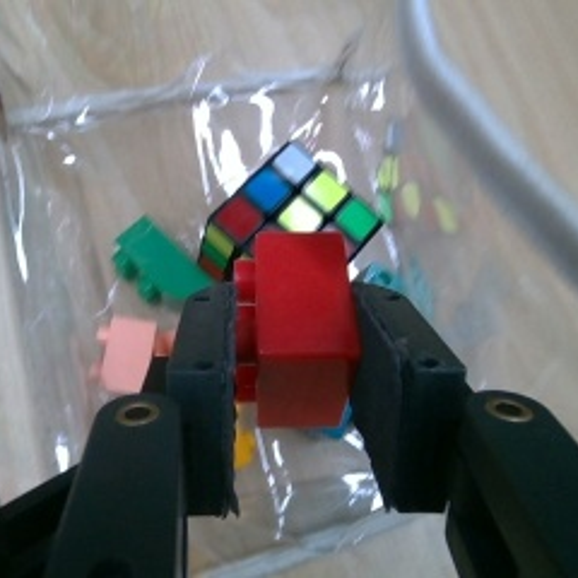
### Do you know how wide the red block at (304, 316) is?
0.7 in

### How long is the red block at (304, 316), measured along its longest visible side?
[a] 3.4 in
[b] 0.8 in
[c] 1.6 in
c

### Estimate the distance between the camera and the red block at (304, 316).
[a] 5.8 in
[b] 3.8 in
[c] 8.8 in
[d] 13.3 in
b

